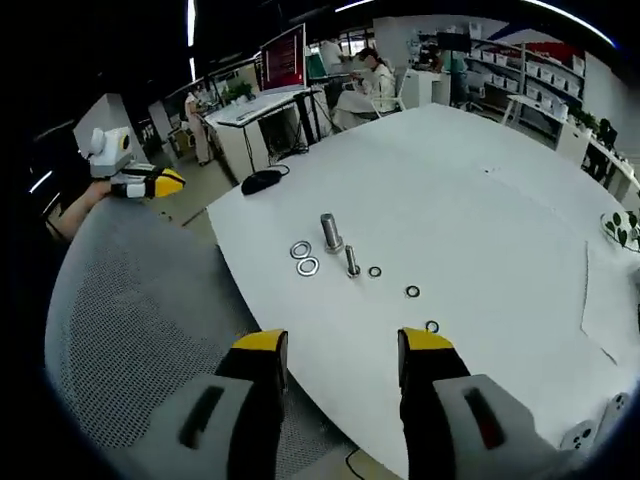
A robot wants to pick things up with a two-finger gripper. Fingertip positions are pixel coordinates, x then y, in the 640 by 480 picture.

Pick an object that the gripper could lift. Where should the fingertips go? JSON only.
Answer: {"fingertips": [[340, 263], [362, 259]]}

